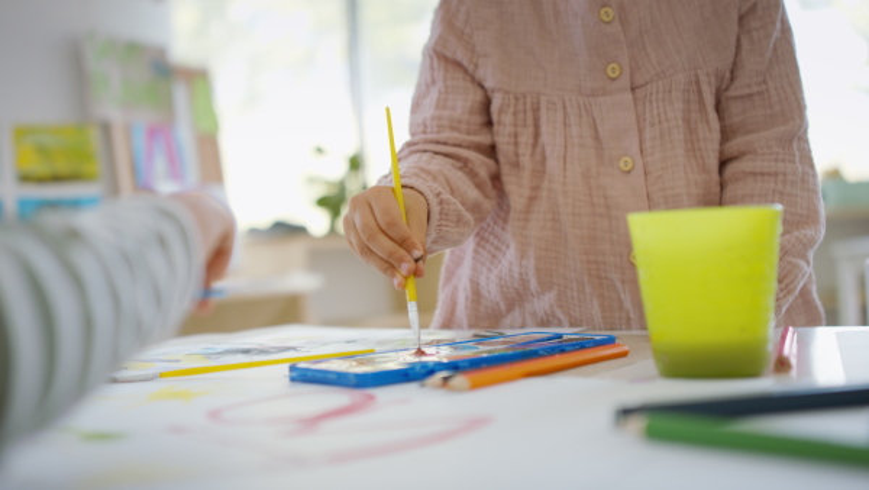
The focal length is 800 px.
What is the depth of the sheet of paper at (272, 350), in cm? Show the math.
Edges: (112, 377), (474, 332)
Physical size across the view ≈ 35.7 cm
Apparent size = √((474 − 112)² + (377 − 332)²) = 365 px
Depth = focal length × physical size / apparent size = 800 × 35.7 / 365 = 78.2 cm
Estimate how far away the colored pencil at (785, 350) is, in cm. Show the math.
Edges: (790, 326), (783, 373)
Physical size across the view ≈ 3.2 cm
Apparent size = √((790 − 783)² + (373 − 326)²) = 48 px
Depth = focal length × physical size / apparent size = 800 × 3.2 / 48 = 53.3 cm
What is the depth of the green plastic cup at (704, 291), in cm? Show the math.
Edges: (704, 208), (704, 378)
Physical size across the view ≈ 10.2 cm
Apparent size = 378 − 208 = 170 px
Depth = focal length × physical size / apparent size = 800 × 10.2 / 170 = 48.0 cm
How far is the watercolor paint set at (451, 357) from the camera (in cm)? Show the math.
Edges: (291, 379), (615, 338)
Physical size across the view ≈ 22.7 cm
Apparent size = √((615 − 291)² + (379 − 338)²) = 327 px
Depth = focal length × physical size / apparent size = 800 × 22.7 / 327 = 55.5 cm
